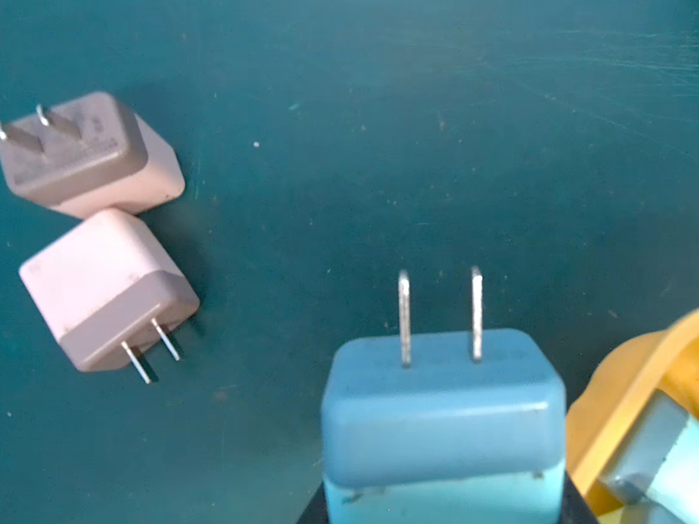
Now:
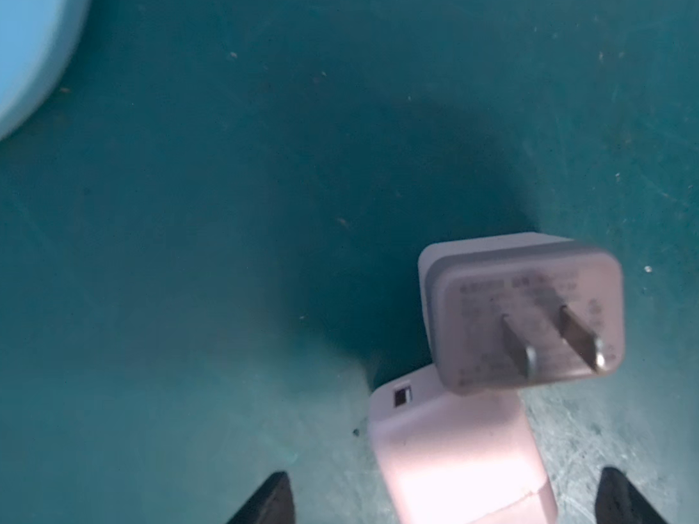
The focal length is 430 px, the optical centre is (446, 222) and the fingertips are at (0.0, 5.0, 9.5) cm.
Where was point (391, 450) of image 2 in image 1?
[31, 276]
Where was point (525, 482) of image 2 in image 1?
[134, 270]
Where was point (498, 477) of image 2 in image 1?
[106, 268]
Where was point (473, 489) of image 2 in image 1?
[94, 284]
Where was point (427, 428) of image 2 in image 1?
[52, 255]
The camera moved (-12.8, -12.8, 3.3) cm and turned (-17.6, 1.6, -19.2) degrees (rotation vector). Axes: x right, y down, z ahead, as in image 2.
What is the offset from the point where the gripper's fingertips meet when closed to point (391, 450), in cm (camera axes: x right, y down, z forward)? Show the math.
In image 1: (31, 276)
Lens distortion: small
With the camera's turn undone = (31, 276) rotated by (17.6, -1.6, 19.2) degrees = (9, -11)
Disparity in y = -11 - 450 = -461 px
Pixels from centre = -11 - 222 = -233 px
Depth = (focal length * move down - pixels from centre * move ahead) / disparity = (430 * (-12.8) - (-233) * 3.3) / (-461) = (-5504 - (-768.9)) / (-461) = -4735.1 / (-461) = 10.3 cm
Right of the camera ~ -1.3 cm
Down from the camera ~ 5.1 cm
Offset = (right, down, depth) - fingertips = (-1.3, 5.1, 10.3) - (0.0, 5.0, 9.5) = (-1.3, 0.1, 0.8) cm
If I closed now, would that point be between the fingertips? maybe
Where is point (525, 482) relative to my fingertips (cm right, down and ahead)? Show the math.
In image 1: (134, 270)
Lens distortion: small
With the camera's turn undone = (134, 270) rotated by (17.6, -1.6, 19.2) degrees = (123, 22)
Disparity in y = 22 - 482 = -460 px
Pixels from centre = 22 - 222 = -200 px
Depth = (focal length * move down - pixels from centre * move ahead) / disparity = (430 * (-12.8) - (-200) * 3.3) / (-460) = (-5504 - (-660)) / (-460) = -4844 / (-460) = 10.5 cm
Right of the camera ~ 1.9 cm
Down from the camera ~ 5.9 cm
Offset = (right, down, depth) - fingertips = (1.9, 5.9, 10.5) - (0.0, 5.0, 9.5) = (1.9, 0.9, 1.0) cm
If I closed now, would that point be between the fingertips? maybe
